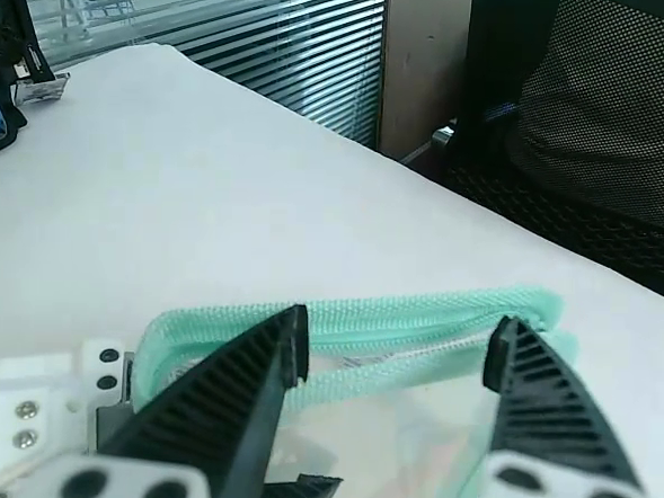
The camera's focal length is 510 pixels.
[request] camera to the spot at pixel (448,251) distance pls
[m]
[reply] Around 0.473 m.
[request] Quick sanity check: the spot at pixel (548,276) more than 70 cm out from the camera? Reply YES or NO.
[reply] NO
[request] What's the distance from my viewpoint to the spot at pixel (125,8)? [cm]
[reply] The depth is 78.4 cm.
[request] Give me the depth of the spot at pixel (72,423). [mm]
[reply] Around 145 mm.
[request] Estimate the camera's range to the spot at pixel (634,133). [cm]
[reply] Estimated at 63.3 cm.
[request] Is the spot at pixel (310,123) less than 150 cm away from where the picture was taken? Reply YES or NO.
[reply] YES
